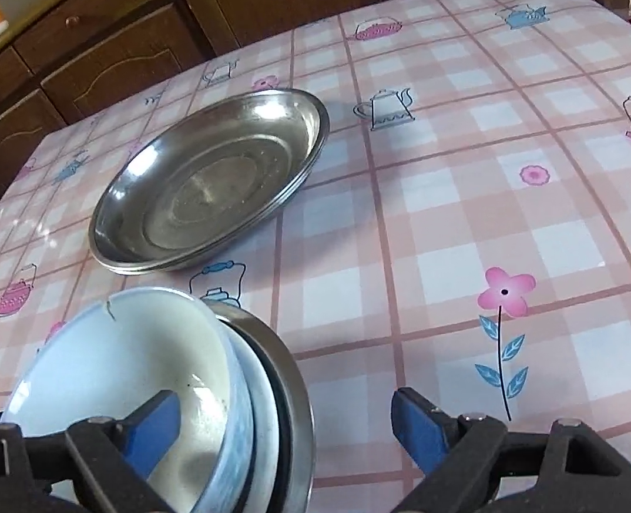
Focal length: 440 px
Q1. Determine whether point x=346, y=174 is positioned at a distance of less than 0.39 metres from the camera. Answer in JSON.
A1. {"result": true}

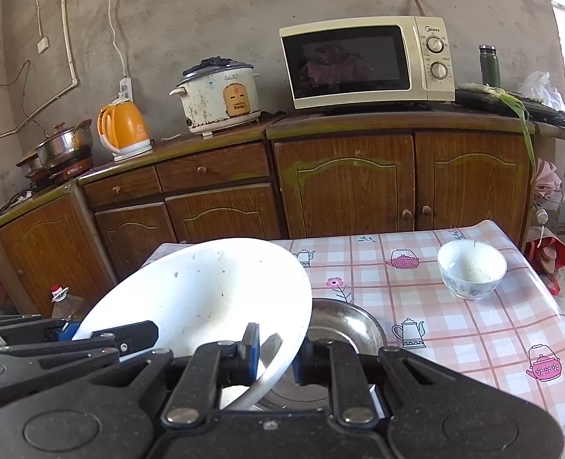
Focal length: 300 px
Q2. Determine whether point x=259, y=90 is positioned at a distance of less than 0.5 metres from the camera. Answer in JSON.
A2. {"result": false}

